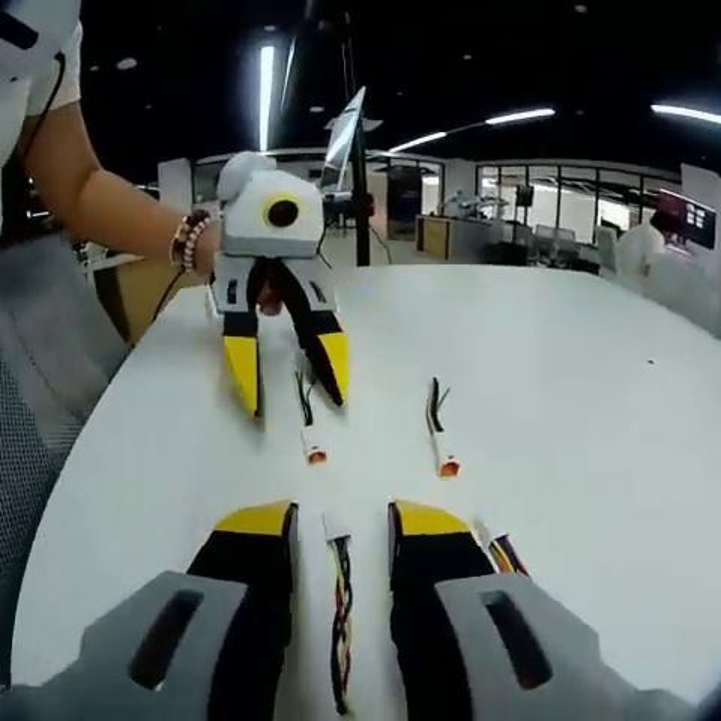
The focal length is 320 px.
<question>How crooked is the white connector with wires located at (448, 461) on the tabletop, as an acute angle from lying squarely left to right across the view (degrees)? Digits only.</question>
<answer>82</answer>
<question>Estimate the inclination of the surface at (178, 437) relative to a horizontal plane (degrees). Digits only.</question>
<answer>0</answer>
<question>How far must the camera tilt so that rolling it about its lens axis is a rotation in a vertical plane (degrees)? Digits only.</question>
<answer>28</answer>
